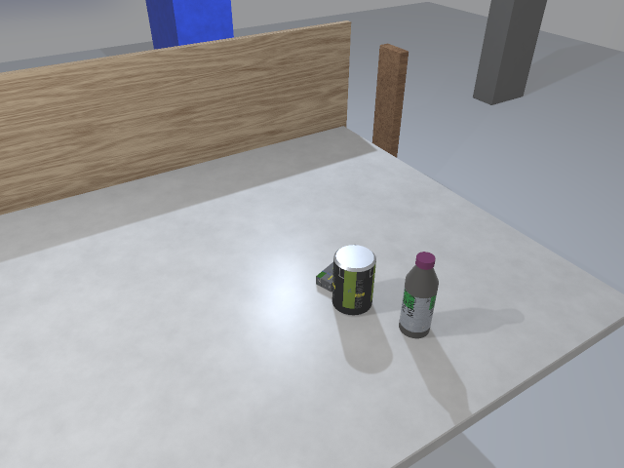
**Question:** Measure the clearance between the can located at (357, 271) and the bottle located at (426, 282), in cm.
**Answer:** 6 centimetres

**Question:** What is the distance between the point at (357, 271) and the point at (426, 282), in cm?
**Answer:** 12 centimetres

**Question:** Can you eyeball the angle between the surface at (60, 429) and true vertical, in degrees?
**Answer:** 90 deg

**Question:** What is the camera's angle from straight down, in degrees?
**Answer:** 55 deg

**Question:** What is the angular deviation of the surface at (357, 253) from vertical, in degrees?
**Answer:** 90 deg

